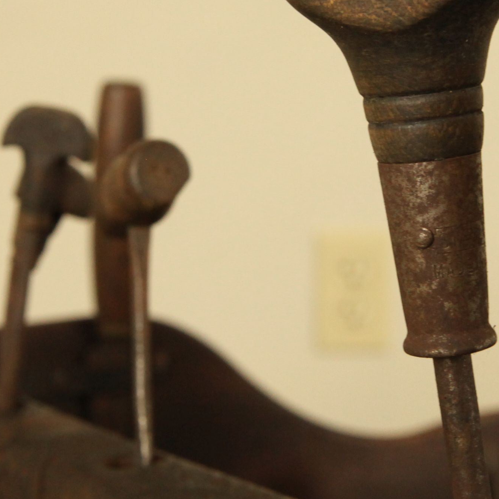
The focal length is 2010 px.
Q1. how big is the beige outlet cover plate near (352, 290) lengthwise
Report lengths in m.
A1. 0.114

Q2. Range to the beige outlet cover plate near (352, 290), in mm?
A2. 1889

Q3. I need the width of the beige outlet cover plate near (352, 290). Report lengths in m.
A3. 0.068

